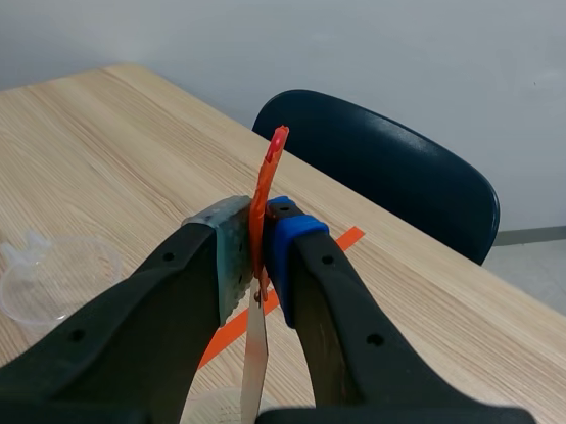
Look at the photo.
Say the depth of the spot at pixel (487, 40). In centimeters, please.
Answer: 97.8
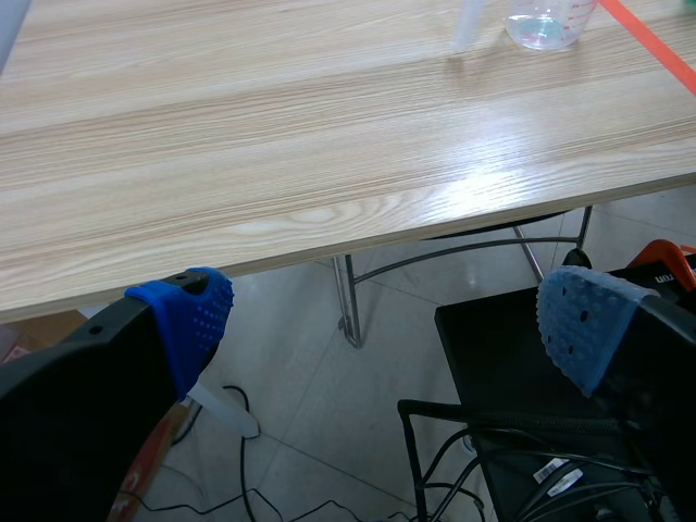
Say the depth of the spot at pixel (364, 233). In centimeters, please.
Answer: 31.6
